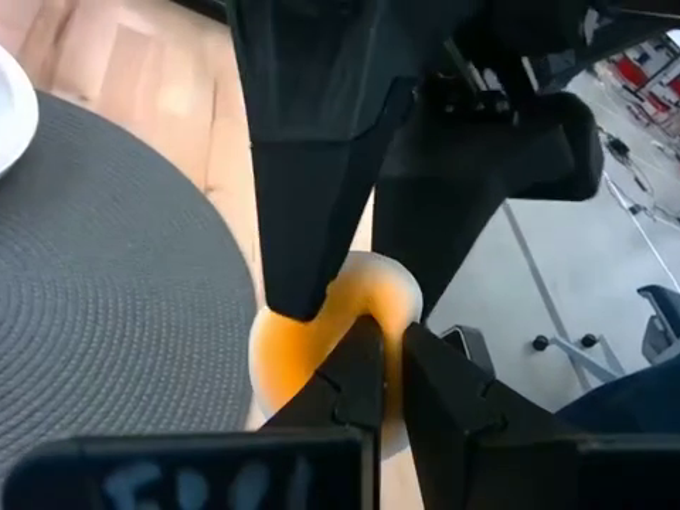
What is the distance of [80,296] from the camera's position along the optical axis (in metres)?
0.278

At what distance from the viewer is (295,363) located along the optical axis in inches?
4.40

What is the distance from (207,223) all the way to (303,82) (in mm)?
263

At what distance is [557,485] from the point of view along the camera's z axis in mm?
41

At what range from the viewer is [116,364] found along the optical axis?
0.267 m

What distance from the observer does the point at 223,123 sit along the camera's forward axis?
0.427 metres

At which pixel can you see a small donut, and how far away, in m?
[323,329], 0.112 m

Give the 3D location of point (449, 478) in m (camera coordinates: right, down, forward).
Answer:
(0.017, 0.034, 0.068)

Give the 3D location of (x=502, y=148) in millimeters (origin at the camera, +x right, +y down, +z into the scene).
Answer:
(54, -35, 151)

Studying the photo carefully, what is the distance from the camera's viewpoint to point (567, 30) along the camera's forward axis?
0.118 metres

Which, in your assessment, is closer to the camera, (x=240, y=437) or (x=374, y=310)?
(x=240, y=437)

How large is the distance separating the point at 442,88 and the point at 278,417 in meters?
0.129

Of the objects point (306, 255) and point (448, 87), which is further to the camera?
point (448, 87)

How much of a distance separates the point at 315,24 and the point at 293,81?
0.043 ft

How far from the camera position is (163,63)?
0.436 meters

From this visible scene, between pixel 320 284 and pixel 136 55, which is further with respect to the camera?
pixel 136 55

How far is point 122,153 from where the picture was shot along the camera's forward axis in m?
0.351

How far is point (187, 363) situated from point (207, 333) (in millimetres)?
24
